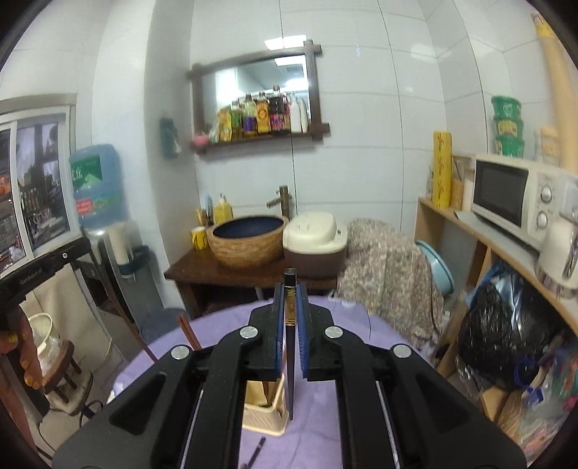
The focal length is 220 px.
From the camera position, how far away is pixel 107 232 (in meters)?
0.735

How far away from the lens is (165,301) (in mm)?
1094

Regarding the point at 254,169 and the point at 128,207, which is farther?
the point at 254,169

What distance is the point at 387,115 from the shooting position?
964mm

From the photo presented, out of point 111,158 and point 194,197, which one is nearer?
point 111,158

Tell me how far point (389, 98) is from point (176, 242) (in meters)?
1.358

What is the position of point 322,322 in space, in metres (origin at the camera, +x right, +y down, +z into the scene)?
(0.014, 0.037, 0.087)

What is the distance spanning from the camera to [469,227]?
61.0 cm

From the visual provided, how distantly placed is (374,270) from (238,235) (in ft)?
2.266

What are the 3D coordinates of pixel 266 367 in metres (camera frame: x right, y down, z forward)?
(-0.007, 0.043, 0.062)

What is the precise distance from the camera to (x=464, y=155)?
0.727 m

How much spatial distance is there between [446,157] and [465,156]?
0.316 feet

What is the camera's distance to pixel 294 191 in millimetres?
1189

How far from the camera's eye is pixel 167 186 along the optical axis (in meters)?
0.978

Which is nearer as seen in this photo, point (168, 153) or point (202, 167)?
point (168, 153)

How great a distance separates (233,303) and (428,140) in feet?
4.591

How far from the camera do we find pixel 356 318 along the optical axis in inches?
22.30
